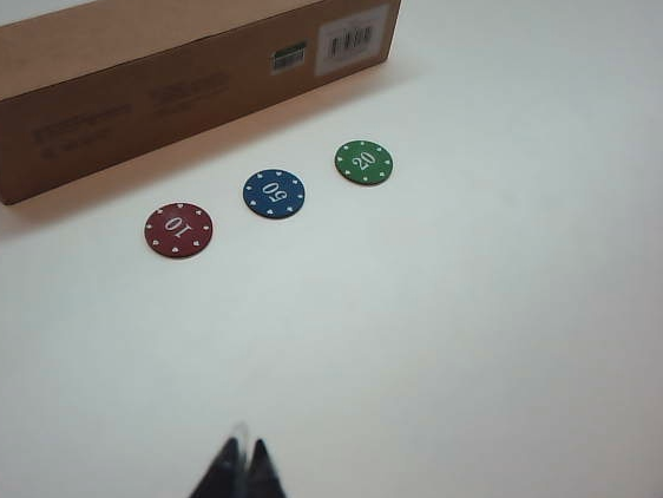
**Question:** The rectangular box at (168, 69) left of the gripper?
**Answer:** Yes

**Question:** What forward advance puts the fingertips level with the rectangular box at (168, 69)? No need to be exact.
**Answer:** Around 10 inches

